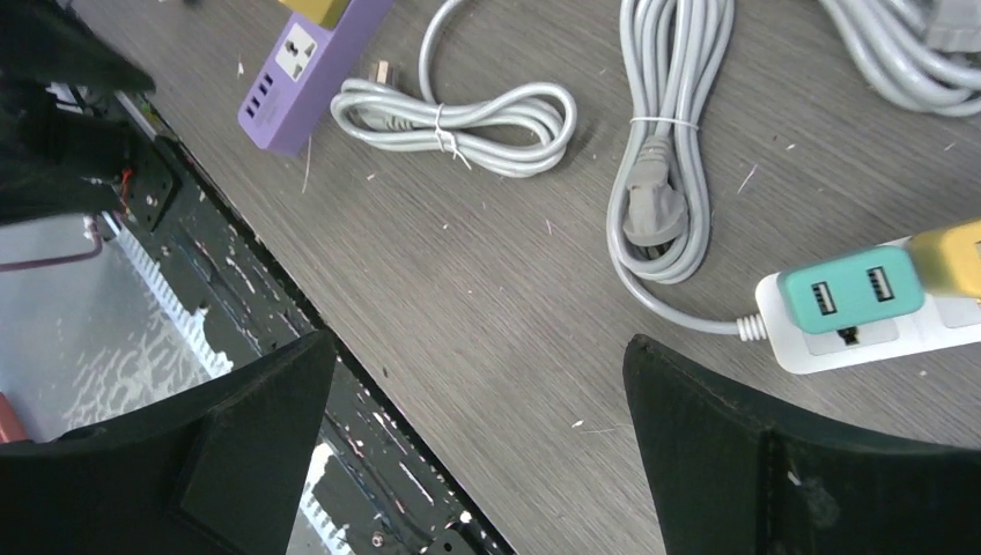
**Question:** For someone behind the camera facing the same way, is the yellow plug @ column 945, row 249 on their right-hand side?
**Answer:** yes

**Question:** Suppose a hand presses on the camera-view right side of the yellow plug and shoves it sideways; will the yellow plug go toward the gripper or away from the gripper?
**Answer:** toward the gripper

